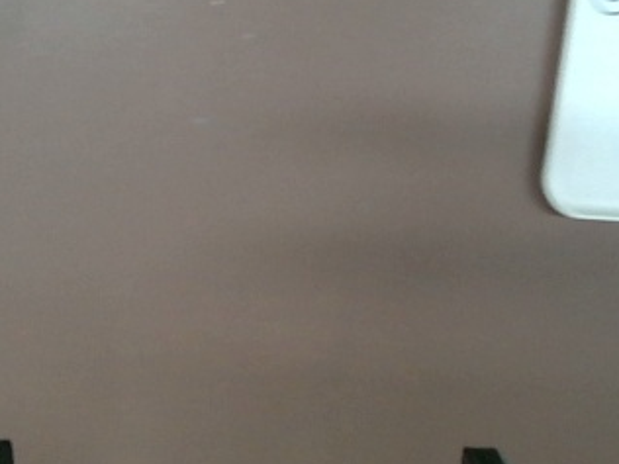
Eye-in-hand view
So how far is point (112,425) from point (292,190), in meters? Around 0.237 m.
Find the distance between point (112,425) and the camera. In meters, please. Around 0.605 m.
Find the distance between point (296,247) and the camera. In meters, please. Around 0.585 m.
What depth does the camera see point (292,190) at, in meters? Around 0.573 m.
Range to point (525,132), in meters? Around 0.582 m.
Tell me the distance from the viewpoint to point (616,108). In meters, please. Around 0.583 m.
